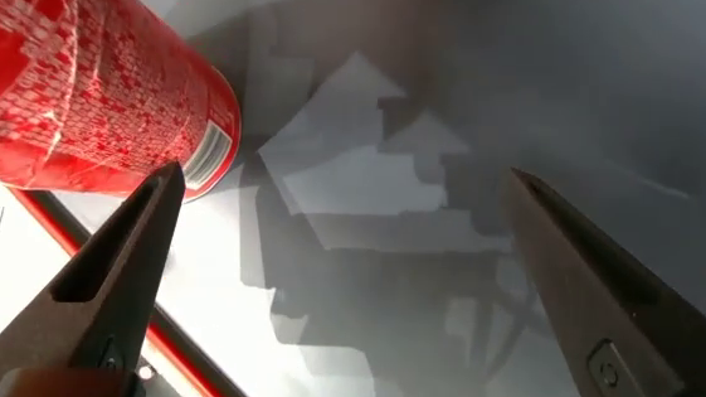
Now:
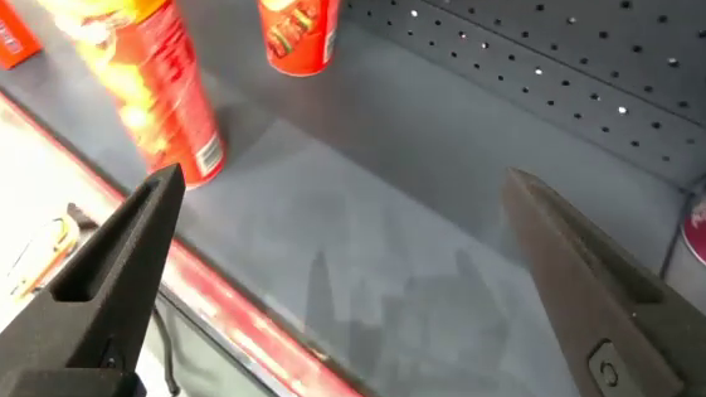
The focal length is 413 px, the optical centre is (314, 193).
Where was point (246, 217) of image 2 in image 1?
[261, 263]
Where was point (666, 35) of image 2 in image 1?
out of view
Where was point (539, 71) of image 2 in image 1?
out of view
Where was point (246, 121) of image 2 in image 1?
[267, 42]
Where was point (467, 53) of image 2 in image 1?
out of view
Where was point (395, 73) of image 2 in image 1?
out of view
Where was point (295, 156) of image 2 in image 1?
[361, 134]
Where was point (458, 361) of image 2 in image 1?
out of view
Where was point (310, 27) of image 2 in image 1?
out of view
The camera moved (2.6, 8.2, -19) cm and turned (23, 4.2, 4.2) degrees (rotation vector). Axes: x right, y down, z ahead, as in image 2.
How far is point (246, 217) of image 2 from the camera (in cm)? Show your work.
In image 1: (261, 263)
Lens distortion: small
Without the rotation = (261, 263) rotated by (-23, -4.2, -4.2) degrees = (231, 466)
Shift in y = 466 - 217 = 249 px
Pixels from centre = 466 - 193 = 273 px
Depth = (focal length * move down - pixels from centre * move ahead) / shift = (413 * 8.2 - 273 * (-19)) / 249 = (3386.6 - (-5187)) / 249 = 8573.6 / 249 = 34.4 cm
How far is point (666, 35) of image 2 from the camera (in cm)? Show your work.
In image 1: out of view, so can't triangulate
Depth by eye: about 28.4 cm
